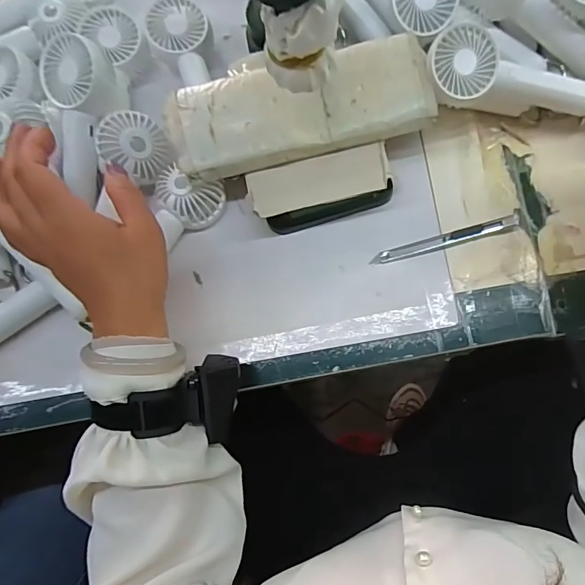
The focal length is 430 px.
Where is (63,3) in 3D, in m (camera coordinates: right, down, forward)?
(-0.198, -0.254, 0.481)

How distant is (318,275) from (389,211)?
0.089 metres

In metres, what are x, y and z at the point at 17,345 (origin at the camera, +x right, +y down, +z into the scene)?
(-0.237, 0.053, 0.426)

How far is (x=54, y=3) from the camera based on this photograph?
0.481 m

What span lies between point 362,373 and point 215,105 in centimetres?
77.1

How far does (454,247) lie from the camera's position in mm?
384

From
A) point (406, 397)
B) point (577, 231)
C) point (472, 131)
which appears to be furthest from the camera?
point (406, 397)

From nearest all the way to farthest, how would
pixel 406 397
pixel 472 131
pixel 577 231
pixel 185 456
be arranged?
pixel 185 456 → pixel 577 231 → pixel 472 131 → pixel 406 397

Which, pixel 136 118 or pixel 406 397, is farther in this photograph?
pixel 406 397

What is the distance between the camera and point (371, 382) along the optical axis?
1.042m

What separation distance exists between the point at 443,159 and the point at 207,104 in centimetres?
20.8

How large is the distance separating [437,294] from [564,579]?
0.787 ft

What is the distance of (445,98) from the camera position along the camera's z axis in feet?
1.222

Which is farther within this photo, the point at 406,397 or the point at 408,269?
the point at 406,397

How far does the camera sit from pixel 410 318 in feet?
1.232

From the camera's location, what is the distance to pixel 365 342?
0.377 metres

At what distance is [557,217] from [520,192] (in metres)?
0.040

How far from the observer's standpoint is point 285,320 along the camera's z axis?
39.4cm

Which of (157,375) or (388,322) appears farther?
(388,322)

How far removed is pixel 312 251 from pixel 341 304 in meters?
0.056

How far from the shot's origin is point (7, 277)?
439 millimetres

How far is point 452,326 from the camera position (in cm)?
36.7

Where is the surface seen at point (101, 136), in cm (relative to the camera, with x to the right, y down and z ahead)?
(-15.4, -12.5, 42.3)
